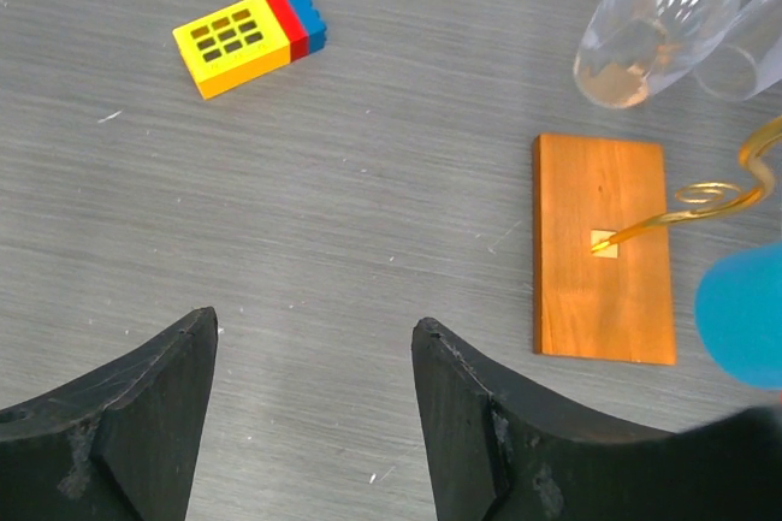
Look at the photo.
Which word, left or right, makes 'the gold curl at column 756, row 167 is not to the ___ of the gripper' true from the camera's view?
Answer:
Left.
From the camera's view, if a tape measure were pulled out from the gold curl to reach the gripper, which way would it extend, right or left?
Answer:
Left.
If the image is read out row by row starting from the top, is the blue cup reached before the gold curl?
Answer:
No.
To slide the blue cup away from the centre of the photo, which side of it should I push, right or left?
Answer:
Left.
